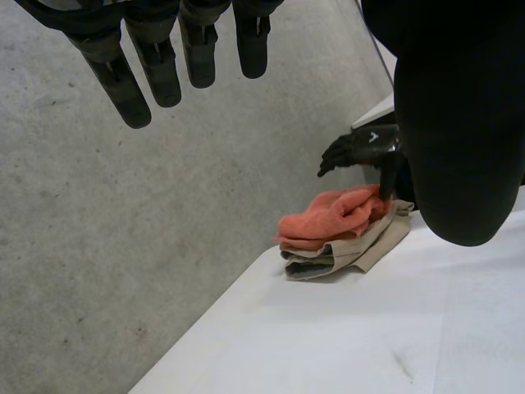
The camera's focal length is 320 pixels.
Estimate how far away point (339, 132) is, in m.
1.591
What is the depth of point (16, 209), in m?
0.561
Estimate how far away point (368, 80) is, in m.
2.142
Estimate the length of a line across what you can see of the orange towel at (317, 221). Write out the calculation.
Actual size ≈ 21.9 cm
Edge pixels: (279, 234), (383, 201)
Size in the image = sqrt((383 - 279)^2 + (234 - 201)^2) = 109 px
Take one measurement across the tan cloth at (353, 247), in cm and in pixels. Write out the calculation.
Actual size ≈ 26.4 cm
Edge pixels: (288, 275), (409, 224)
Size in the image = sqrt((409 - 288)^2 + (275 - 224)^2) = 131 px
